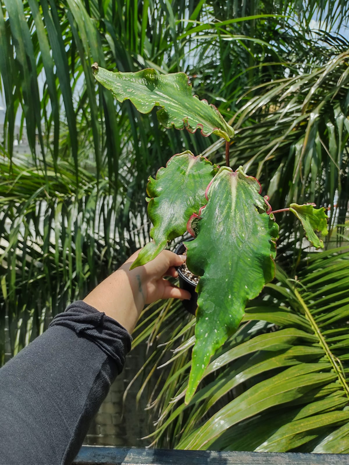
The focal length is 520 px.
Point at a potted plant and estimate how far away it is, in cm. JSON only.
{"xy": [208, 212], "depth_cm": 61.2}
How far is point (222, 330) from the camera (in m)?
0.552
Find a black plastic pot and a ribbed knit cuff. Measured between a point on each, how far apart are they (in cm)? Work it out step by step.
Black plastic pot: pixel (186, 283), depth: about 89.2 cm
Ribbed knit cuff: pixel (97, 330), depth: about 71.2 cm
Difference across the image: about 13.4 cm
Depth difference = 89.2 - 71.2 = 18.0 cm
Total distance = sqrt(difference across the image^2 + depth difference^2) = sqrt(13.4^2 + 18.0^2) = 22.4 cm
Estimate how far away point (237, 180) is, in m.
0.660
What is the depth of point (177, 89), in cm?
75.4
